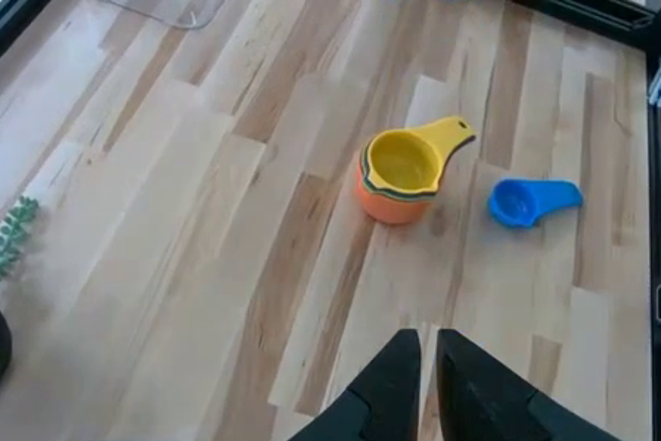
> Actual length of the yellow cup, please. Report lengths in centimetres.
11.1 centimeters
> Would the yellow cup go between two walls 18 centimeters apart? (yes/no)
yes
> camera to the yellow cup distance pls
Report lengths in centimetres.
47.6 centimeters
